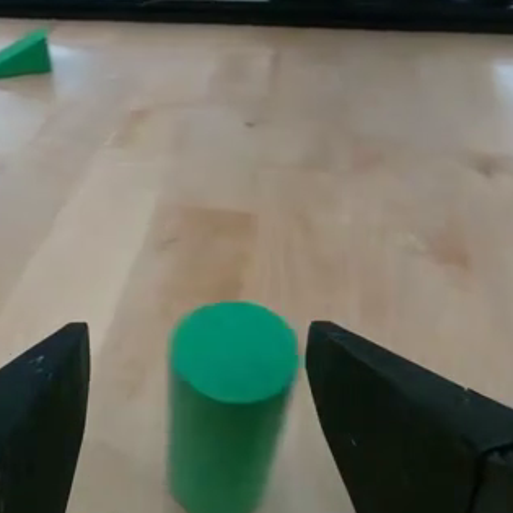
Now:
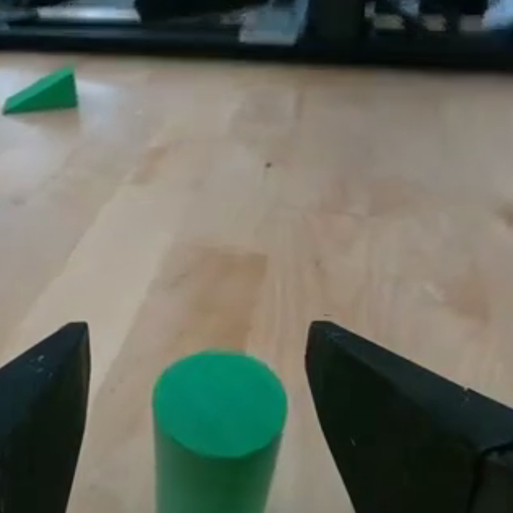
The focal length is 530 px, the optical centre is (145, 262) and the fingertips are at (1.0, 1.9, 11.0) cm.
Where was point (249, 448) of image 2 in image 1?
[265, 393]
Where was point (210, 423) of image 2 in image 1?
[225, 371]
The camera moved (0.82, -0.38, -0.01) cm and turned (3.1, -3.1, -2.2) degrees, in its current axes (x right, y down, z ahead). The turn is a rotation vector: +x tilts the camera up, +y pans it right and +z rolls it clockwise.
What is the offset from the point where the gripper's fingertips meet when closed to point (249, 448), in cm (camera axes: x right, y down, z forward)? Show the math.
In image 1: (265, 393)
Lens distortion: small
Without the rotation = (265, 393) rotated by (-3.1, 3.1, 2.2) degrees = (292, 431)
Parallax in x = 292 - 249 = 43 px
Pixels from centre = 292 - 145 = 147 px
Depth = (focal length * move right - pixels from centre * move ahead) / parallax = (530 * 0.82 - 147 * (-0.01)) / 43 = (434.6 - (-1.47)) / 43 = 436.07 / 43 = 10.1 cm
Right of the camera = (x - centre x) * depth / focal length = (249 - 145) * 10.1 / 530 = 2.0 cm
Down from the camera = (y - centre y) * depth / focal length = (448 - 262) * 10.1 / 530 = 3.5 cm
Offset = (right, down, depth) - fingertips = (2.0, 3.5, 10.1) - (1.0, 1.9, 11.0) = (1.0, 1.6, -0.9) cm
Would the fingertips close on that exact spot? maybe
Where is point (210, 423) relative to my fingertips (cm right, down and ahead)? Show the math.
In image 1: (225, 371)
Lens distortion: small
Without the rotation = (225, 371) rotated by (-3.1, 3.1, 2.2) degrees = (251, 406)
Parallax in x = 251 - 210 = 41 px
Pixels from centre = 251 - 145 = 106 px
Depth = (focal length * move right - pixels from centre * move ahead) / parallax = (530 * 0.82 - 106 * (-0.01)) / 41 = (434.6 - (-1.06)) / 41 = 435.66 / 41 = 10.6 cm
Right of the camera = (x - centre x) * depth / focal length = (210 - 145) * 10.6 / 530 = 1.3 cm
Down from the camera = (y - centre y) * depth / focal length = (423 - 262) * 10.6 / 530 = 3.2 cm
Offset = (right, down, depth) - fingertips = (1.3, 3.2, 10.6) - (1.0, 1.9, 11.0) = (0.3, 1.3, -0.4) cm
Would the fingertips close on that exact spot? maybe
